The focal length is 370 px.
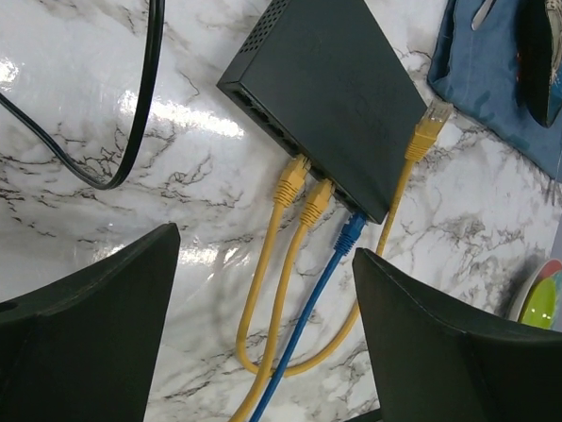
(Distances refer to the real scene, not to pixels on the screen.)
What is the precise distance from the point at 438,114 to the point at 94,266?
0.185 metres

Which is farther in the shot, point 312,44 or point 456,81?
point 456,81

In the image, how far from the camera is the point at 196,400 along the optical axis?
0.241m

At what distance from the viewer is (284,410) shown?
0.296m

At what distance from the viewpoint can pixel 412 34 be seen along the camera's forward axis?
300 mm

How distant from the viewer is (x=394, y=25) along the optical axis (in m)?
0.285

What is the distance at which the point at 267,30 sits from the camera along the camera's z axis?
195mm

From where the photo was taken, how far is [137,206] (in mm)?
192

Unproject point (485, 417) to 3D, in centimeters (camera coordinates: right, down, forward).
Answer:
(3.4, 3.5, 6.1)

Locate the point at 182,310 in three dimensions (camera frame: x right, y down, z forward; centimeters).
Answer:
(-5.9, 5.9, 22.1)

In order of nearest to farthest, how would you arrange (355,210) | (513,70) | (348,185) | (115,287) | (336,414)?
(115,287)
(348,185)
(355,210)
(336,414)
(513,70)

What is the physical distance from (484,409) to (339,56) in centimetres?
20.6

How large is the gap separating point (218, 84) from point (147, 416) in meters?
0.200

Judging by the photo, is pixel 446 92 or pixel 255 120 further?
pixel 446 92

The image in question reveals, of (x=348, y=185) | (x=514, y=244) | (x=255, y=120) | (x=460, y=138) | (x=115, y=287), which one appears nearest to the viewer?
(x=115, y=287)

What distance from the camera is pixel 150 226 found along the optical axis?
199mm

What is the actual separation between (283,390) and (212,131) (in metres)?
0.207

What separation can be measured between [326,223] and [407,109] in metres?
0.104

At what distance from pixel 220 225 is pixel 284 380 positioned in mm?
145

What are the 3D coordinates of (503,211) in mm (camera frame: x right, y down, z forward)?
(292, 0, 484)

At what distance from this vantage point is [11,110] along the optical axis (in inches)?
5.96

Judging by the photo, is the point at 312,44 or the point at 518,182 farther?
the point at 518,182

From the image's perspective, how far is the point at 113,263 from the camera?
112 mm
